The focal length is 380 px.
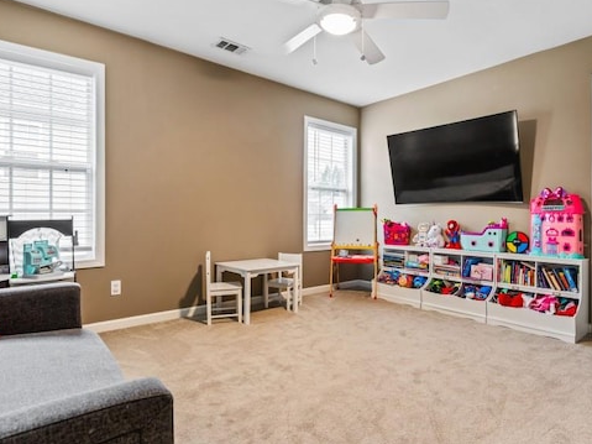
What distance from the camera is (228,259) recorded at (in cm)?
402

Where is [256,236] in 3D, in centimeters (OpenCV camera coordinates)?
(-42, 16, 421)

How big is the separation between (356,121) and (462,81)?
1.58 meters

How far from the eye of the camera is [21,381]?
4.31 feet

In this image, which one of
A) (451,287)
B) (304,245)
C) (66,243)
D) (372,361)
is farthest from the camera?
(304,245)

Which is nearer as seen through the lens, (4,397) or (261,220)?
(4,397)

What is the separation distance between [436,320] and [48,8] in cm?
407

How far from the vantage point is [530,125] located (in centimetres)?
341

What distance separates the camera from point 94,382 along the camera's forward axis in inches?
52.0

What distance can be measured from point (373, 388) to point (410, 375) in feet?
1.01

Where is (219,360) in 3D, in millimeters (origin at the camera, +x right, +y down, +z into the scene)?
(-508, 937, 2611)

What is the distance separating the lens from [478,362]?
95.9 inches

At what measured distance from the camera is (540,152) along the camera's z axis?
3.34 m

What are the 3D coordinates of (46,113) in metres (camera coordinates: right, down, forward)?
(-1.90, -0.84, 3.06)

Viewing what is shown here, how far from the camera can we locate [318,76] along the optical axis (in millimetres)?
4087

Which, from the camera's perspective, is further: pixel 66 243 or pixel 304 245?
pixel 304 245

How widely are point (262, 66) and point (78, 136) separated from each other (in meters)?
1.81

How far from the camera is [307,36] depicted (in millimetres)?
2624

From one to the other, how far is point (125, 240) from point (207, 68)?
1827 mm

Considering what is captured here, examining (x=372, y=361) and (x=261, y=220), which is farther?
(x=261, y=220)

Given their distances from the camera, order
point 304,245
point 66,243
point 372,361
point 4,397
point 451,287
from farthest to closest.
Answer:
point 304,245
point 451,287
point 66,243
point 372,361
point 4,397

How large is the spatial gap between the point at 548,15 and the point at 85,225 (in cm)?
402

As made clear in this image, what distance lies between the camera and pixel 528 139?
135 inches
